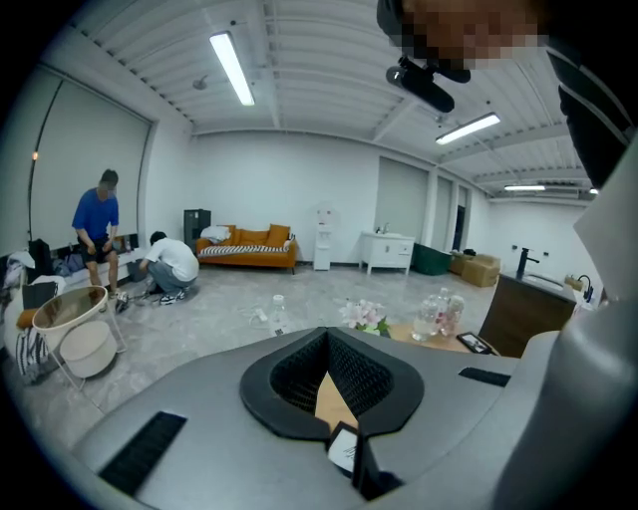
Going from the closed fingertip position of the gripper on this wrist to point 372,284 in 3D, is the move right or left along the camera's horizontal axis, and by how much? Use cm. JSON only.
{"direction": "right", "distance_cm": 77.0}

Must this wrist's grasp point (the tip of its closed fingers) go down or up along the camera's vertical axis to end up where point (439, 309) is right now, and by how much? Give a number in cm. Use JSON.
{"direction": "down", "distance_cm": 17.7}

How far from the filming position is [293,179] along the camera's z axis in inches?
106.38

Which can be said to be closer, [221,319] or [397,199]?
[221,319]

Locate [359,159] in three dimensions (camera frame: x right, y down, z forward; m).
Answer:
(0.726, -1.956, 2.778)

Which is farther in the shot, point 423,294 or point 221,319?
point 423,294

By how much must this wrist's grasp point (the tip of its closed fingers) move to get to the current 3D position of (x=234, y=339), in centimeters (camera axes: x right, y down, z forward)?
(-69.3, 59.9, 86.1)

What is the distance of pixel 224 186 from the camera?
252.4 cm

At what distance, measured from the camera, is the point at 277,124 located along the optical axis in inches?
85.10

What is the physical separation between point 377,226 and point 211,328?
3343 millimetres

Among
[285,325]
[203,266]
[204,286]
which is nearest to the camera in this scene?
[285,325]

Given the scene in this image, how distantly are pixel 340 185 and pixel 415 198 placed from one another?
196.1 centimetres

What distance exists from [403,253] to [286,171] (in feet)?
9.260

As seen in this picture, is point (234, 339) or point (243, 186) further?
point (243, 186)

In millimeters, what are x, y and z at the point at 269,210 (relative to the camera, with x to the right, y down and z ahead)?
(-1053, -850, 2767)

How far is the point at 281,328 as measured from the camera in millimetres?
392

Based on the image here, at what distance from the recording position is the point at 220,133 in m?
2.257

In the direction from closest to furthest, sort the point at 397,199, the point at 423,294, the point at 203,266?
the point at 423,294 → the point at 203,266 → the point at 397,199

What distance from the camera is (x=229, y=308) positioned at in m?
1.336

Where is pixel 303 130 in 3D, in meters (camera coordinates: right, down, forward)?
(-0.390, -2.348, 2.382)

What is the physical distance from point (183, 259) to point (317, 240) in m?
2.016

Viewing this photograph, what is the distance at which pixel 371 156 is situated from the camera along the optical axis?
279.5 centimetres

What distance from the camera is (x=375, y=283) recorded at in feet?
7.919

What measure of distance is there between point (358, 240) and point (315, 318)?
6.992ft

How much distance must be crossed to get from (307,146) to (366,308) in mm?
3148

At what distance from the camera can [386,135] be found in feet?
8.240

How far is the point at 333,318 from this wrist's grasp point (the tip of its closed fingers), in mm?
1433
